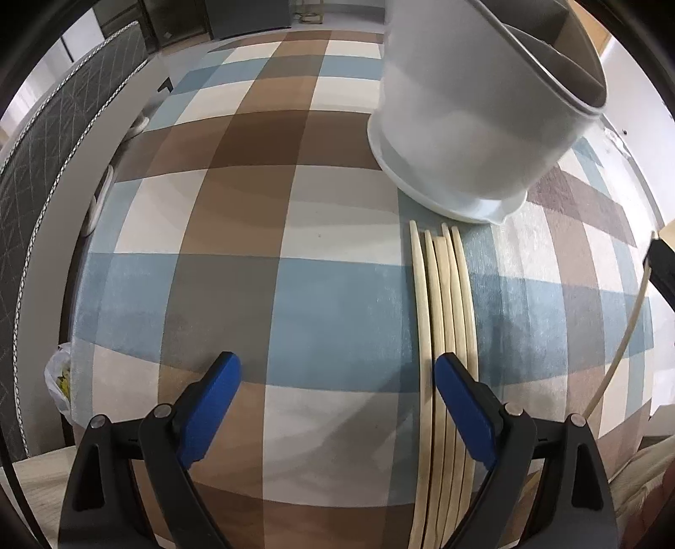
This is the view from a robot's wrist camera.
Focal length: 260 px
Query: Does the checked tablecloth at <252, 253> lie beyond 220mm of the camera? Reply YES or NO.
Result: NO.
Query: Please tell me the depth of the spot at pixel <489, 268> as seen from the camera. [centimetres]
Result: Around 13.3cm.
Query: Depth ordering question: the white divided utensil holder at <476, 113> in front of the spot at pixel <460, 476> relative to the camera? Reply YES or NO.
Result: YES.
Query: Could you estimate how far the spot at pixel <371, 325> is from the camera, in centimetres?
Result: Around 12.3cm.
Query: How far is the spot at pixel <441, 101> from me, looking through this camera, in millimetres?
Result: Around 75mm.
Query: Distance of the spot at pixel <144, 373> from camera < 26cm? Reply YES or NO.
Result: YES.
